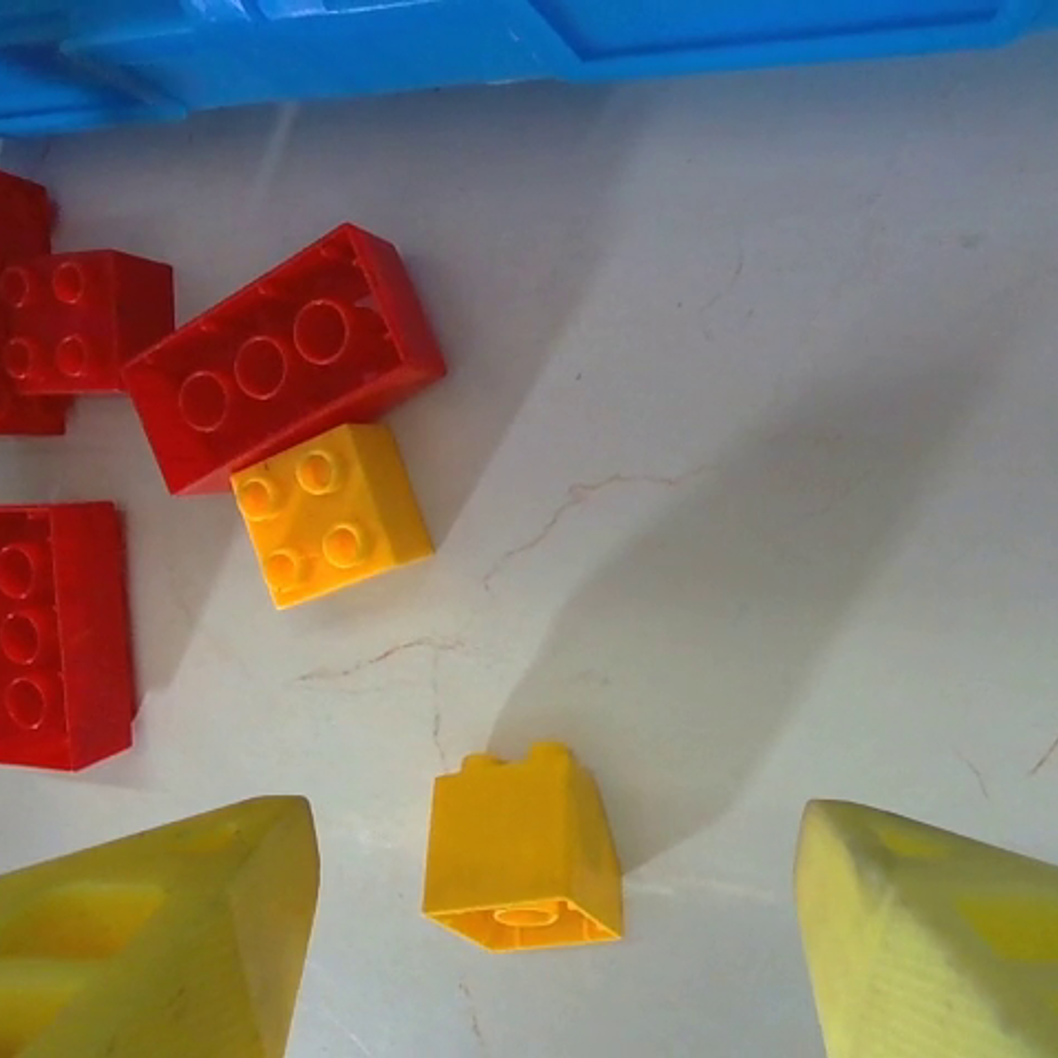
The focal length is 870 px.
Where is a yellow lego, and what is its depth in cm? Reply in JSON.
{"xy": [522, 849], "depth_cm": 16.9}
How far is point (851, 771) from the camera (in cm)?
17.2
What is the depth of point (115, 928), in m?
0.073
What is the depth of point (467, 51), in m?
0.142
